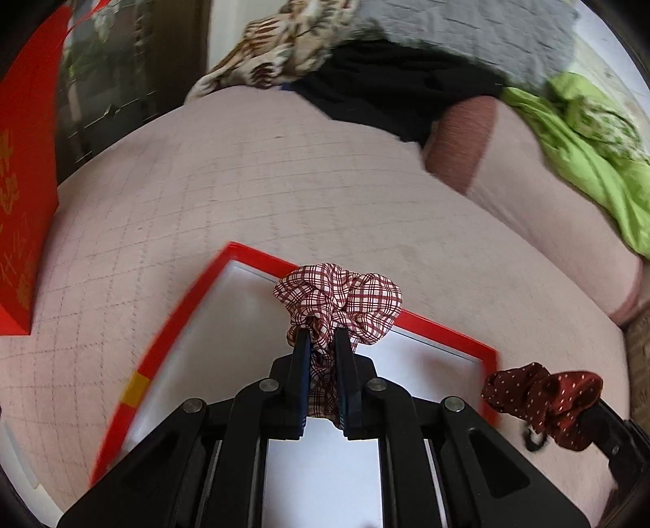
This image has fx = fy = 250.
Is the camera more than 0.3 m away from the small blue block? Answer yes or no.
Not in the image
Locate the red-and-white checked scrunchie with one point.
[341, 297]
